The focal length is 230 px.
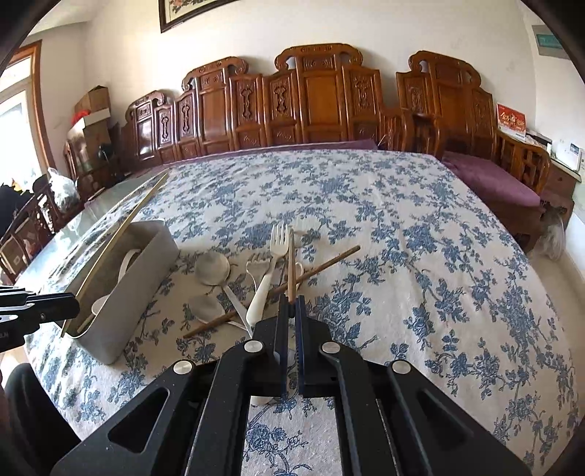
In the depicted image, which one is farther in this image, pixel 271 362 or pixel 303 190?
pixel 303 190

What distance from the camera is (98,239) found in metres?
0.389

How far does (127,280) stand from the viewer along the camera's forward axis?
0.199m

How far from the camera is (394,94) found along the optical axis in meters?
1.016

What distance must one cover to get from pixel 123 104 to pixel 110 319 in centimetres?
224.5

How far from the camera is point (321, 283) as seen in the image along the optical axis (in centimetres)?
23.5

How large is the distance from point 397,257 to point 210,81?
1.591m

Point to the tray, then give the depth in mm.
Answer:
(121,293), 188 mm

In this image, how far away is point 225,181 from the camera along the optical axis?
0.524 metres

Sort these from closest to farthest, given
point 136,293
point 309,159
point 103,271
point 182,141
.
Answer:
1. point 136,293
2. point 103,271
3. point 309,159
4. point 182,141

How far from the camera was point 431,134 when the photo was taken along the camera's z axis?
2.223 ft

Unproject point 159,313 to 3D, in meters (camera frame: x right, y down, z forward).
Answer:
(-0.153, 0.077, 0.221)

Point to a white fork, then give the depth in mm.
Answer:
[269,271], 249 mm

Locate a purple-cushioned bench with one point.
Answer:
(494, 179)

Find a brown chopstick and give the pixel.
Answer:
(291,264)

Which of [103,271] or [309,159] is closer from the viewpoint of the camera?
[103,271]

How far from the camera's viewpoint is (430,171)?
46.8 cm

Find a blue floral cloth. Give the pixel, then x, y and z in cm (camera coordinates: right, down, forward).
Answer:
(402, 238), at (14.9, -1.2, 27.6)

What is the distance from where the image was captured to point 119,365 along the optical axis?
164 millimetres

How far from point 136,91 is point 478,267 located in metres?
2.313

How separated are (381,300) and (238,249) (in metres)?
0.194

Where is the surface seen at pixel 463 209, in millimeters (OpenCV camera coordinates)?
(316, -70, 320)
